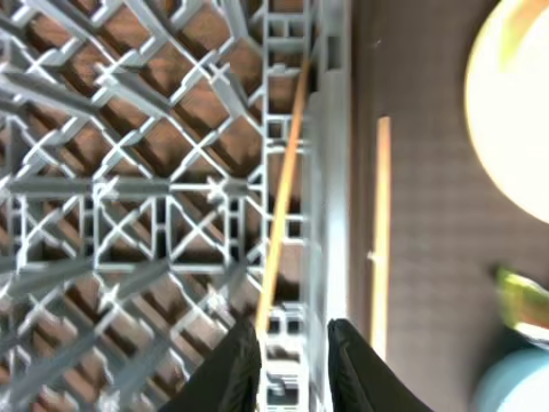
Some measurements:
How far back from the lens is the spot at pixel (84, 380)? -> 0.268 metres
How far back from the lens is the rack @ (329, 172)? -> 0.166 metres
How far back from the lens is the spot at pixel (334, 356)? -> 0.093 metres
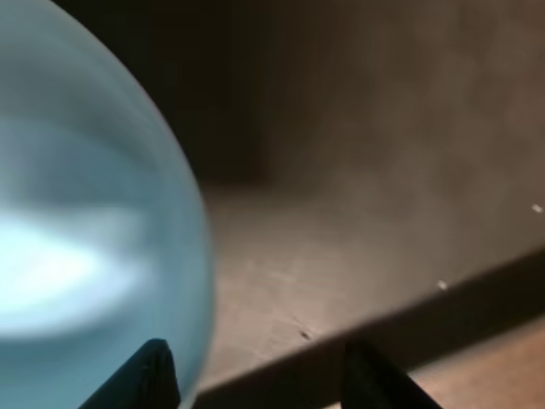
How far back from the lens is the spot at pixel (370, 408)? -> 0.084 metres
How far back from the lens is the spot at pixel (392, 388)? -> 0.078 metres
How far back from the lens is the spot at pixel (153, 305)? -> 0.142 metres
